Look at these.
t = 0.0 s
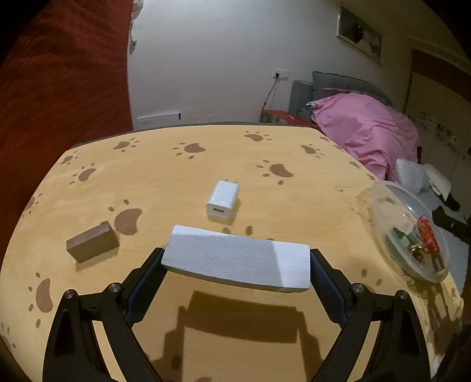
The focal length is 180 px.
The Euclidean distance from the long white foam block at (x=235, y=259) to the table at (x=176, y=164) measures 9 inches.
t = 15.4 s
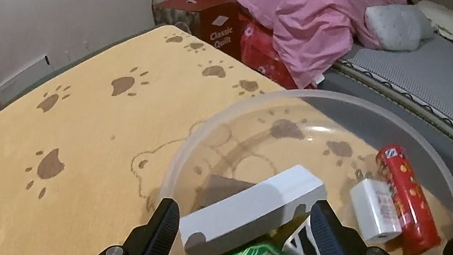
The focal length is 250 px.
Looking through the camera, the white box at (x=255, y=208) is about 6 inches away.
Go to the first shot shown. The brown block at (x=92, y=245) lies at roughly 5 inches from the camera.
